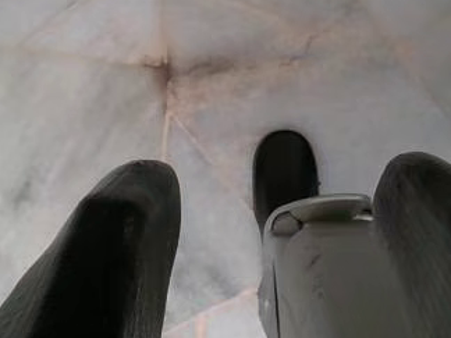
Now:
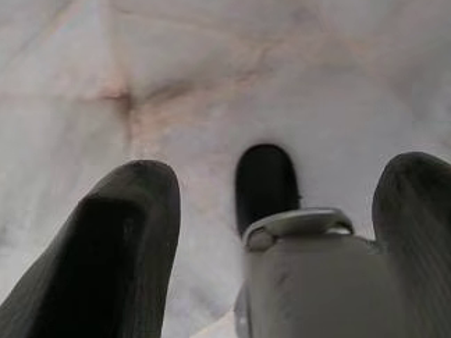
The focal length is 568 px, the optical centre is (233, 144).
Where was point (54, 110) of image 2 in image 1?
[93, 71]
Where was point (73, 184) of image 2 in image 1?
[102, 147]
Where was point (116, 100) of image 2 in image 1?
[155, 69]
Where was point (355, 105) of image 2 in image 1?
[394, 103]
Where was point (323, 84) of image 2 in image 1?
[364, 78]
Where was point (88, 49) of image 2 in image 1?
[134, 14]
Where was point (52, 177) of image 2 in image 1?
[82, 138]
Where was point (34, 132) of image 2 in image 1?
[69, 91]
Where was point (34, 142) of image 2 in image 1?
[68, 101]
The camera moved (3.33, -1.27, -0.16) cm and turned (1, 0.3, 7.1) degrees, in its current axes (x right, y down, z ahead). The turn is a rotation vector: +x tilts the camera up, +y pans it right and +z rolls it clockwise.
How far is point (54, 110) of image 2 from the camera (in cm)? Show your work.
In image 1: (93, 71)
Lens distortion: small
With the camera's turn undone = (93, 71) rotated by (-1, -0.3, -7.1) degrees = (83, 99)
Disparity in x = 83 - 54 = 29 px
Pixels from centre = 83 - 233 = -150 px
Depth = (focal length × move right - pixels from centre × move ahead) / disparity = (568 × 3.33 - (-150) × (-0.16)) / 29 = (1891.44 - 24) / 29 = 1867.44 / 29 = 64.4 cm
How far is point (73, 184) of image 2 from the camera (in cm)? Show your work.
In image 1: (102, 147)
Lens distortion: small
With the camera's turn undone = (102, 147) rotated by (-1, -0.3, -7.1) degrees = (101, 173)
Disparity in x = 101 - 73 = 28 px
Pixels from centre = 101 - 233 = -132 px
Depth = (focal length × move right - pixels from centre × move ahead) / disparity = (568 × 3.33 - (-132) × (-0.16)) / 28 = (1891.44 - 21.12) / 28 = 1870.32 / 28 = 66.8 cm
